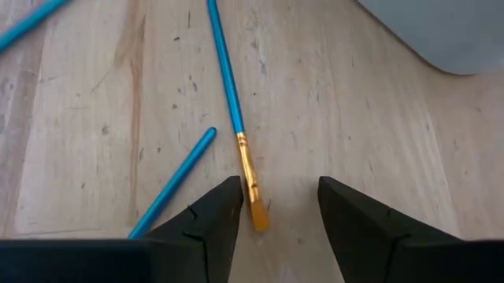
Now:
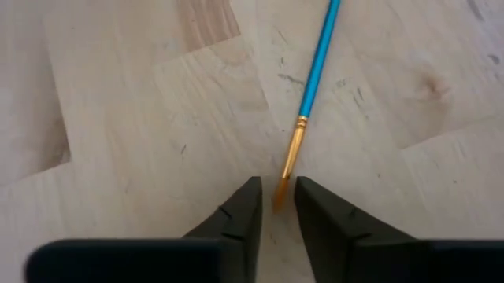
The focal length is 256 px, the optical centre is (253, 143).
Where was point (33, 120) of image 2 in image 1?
out of view
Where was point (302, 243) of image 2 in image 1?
on the gripper
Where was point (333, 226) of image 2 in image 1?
on the gripper
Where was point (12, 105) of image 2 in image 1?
out of view
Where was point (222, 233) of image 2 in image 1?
on the gripper
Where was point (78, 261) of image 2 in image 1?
on the gripper
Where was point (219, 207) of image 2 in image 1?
on the gripper
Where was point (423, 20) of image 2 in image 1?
out of view
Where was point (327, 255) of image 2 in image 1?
on the gripper
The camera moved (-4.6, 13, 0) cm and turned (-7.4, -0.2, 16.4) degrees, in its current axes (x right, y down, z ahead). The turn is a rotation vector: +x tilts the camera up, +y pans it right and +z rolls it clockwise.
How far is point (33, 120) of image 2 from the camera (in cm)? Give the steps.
Same point in image 1: out of view, so can't triangulate
Estimated depth ~ 8.3 cm
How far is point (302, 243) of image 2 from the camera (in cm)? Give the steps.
Same point in image 1: it moves with the camera, so can't triangulate
Estimated depth ~ 8.0 cm
